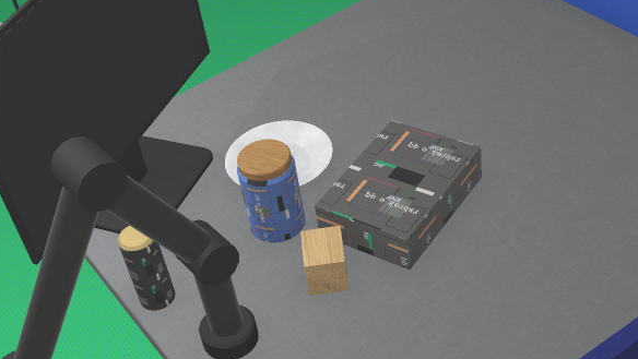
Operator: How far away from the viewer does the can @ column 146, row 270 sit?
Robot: roughly 4.4 feet
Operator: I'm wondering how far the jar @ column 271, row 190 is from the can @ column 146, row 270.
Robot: roughly 0.7 feet
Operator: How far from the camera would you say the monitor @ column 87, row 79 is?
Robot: roughly 4.6 feet
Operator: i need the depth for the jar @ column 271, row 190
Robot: roughly 4.6 feet
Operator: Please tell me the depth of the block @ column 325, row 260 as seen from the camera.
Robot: roughly 4.4 feet
